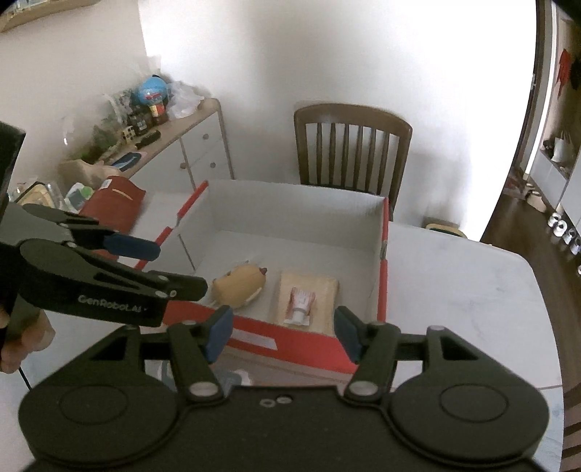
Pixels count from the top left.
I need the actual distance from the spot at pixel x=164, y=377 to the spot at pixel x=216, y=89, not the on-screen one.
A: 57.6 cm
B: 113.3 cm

B

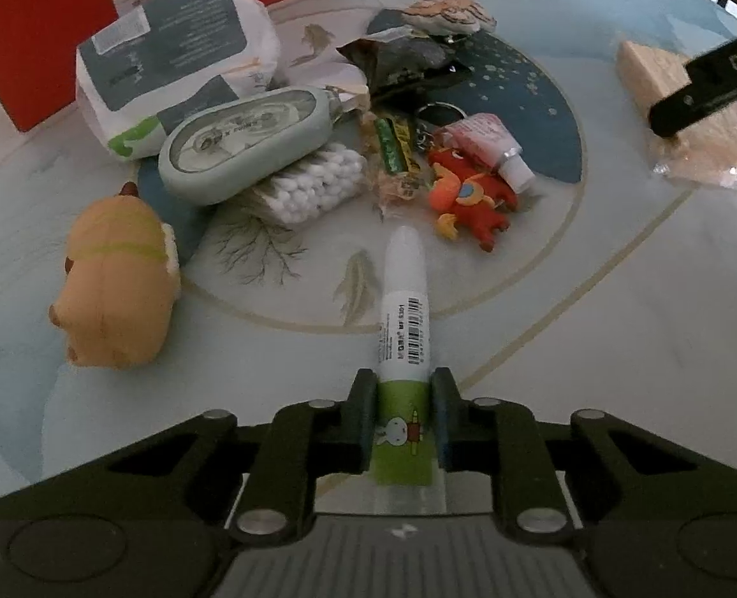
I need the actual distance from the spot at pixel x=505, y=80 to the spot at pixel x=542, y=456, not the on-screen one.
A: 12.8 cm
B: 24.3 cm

B

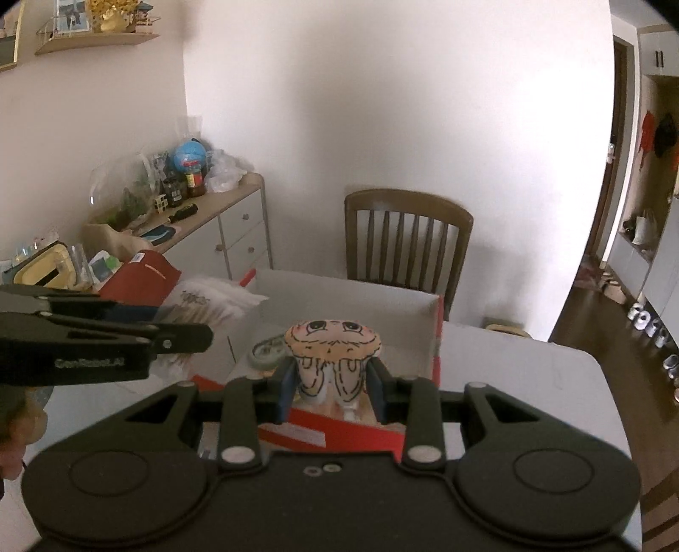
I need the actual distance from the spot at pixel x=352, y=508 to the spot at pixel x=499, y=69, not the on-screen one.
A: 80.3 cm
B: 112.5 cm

B

